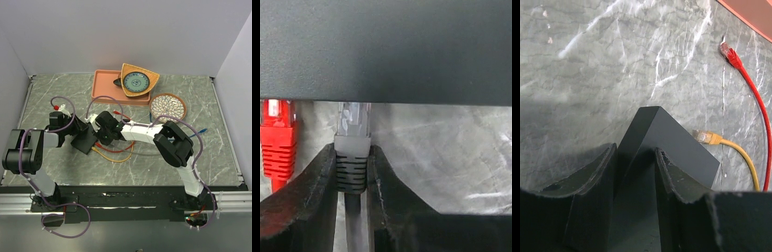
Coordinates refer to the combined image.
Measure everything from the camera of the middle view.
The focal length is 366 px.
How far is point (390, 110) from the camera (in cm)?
14.7
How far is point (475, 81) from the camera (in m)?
0.12
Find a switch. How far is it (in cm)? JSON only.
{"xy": [303, 8], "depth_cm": 11.6}
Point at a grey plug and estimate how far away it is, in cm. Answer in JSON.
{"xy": [352, 131], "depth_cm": 13.4}
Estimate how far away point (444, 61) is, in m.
0.12
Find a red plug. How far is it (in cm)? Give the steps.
Position in the image: (277, 137)
Endpoints: (260, 144), (296, 147)
Span in the image = sqrt((296 - 260)**2 + (147 - 144)**2) = 36 px
Actual span ~ 1.3 cm
Depth = focal length * actual span / span in the image = 366 * 1.3 / 36 = 13.2 cm
